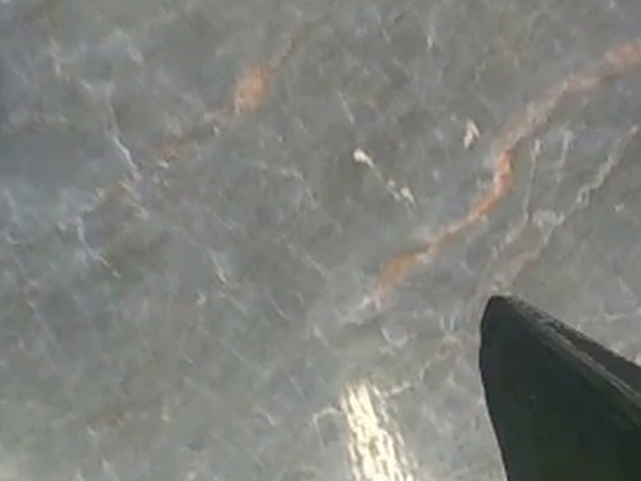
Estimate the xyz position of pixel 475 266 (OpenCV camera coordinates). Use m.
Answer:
(0.064, 0.010, 0.394)

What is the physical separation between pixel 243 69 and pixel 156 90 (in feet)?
0.128

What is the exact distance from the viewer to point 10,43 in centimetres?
39.2

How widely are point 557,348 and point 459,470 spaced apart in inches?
10.91

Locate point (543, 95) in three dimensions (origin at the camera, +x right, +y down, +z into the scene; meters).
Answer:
(0.096, -0.063, 0.405)

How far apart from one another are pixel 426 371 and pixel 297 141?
0.362 ft

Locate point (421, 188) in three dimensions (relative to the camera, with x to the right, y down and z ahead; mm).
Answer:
(42, -22, 397)

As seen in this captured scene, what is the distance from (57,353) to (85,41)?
0.448 ft

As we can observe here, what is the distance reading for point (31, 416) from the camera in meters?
0.375

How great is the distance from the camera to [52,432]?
0.375 m

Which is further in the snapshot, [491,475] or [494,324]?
[491,475]

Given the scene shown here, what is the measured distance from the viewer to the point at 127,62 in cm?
39.4

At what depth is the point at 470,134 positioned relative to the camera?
1.315 ft

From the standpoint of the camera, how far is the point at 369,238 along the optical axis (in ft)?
1.289

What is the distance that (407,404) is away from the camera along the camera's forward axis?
15.20 inches

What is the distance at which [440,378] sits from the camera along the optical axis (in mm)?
388

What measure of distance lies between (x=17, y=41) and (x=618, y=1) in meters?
0.266

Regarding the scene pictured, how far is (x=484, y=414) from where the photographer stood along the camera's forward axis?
388mm

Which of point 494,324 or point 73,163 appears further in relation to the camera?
point 73,163

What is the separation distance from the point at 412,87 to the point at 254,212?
3.44 inches
